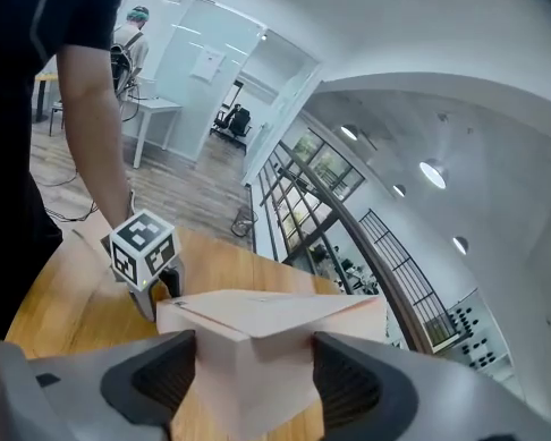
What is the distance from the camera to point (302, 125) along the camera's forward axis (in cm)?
556.9

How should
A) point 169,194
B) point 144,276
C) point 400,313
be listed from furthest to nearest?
point 169,194
point 400,313
point 144,276

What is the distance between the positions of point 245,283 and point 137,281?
328 mm

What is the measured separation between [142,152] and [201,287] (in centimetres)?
268.4

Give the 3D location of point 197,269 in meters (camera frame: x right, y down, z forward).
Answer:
(-0.204, 0.125, 0.408)

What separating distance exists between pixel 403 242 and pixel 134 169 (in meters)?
7.79

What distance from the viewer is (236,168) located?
356.9 cm

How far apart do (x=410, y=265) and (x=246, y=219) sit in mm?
6333

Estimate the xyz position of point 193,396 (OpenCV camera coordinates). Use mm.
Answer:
(-141, 311, 186)

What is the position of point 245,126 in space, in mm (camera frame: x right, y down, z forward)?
(-862, -2926, 5015)

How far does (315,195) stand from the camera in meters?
7.28

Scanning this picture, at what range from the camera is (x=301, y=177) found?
682.8 centimetres

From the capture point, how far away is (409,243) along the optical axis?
5489 millimetres

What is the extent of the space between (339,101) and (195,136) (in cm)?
445.4

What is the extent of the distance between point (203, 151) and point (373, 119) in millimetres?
4929

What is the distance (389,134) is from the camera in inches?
184.47

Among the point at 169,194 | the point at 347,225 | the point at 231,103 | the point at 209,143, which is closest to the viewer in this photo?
the point at 347,225

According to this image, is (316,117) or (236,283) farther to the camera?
(316,117)

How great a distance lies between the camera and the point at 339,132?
5.23 m

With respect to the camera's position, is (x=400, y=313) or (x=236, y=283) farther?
(x=400, y=313)

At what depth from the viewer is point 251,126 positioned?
5.22m

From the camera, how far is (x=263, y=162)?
9.622 feet

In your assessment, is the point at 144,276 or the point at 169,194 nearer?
the point at 144,276
